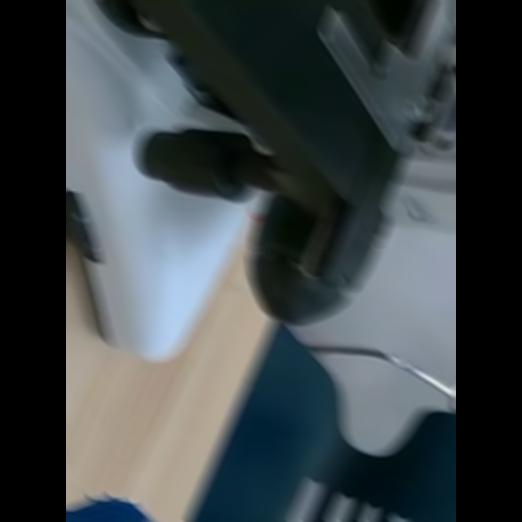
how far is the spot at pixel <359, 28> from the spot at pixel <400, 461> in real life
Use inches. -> 42.1 inches.
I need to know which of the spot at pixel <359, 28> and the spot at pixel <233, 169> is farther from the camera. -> The spot at pixel <233, 169>.
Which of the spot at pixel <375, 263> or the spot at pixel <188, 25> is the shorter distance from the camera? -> The spot at pixel <188, 25>.
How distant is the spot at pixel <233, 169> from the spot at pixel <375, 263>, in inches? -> 41.3 inches.
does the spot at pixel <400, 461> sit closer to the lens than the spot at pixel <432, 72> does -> No.
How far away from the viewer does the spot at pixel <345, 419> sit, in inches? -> 53.6 inches.
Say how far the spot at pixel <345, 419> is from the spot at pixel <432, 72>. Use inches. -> 44.0 inches.
